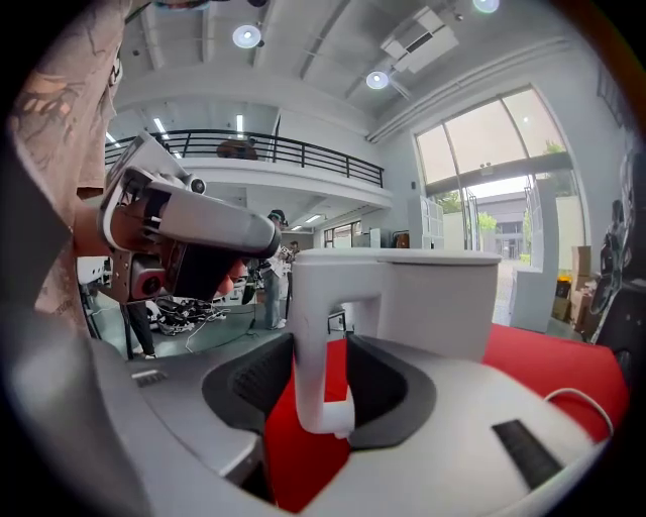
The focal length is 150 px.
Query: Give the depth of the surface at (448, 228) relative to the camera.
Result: Approximately 263 centimeters
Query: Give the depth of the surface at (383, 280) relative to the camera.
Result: Approximately 9 centimeters
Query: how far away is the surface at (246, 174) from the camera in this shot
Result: Approximately 221 centimeters
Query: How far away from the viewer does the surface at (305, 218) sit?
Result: Approximately 484 centimeters
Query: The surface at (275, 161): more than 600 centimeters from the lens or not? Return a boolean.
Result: False
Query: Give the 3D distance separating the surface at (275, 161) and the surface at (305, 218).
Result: Approximately 228 centimeters
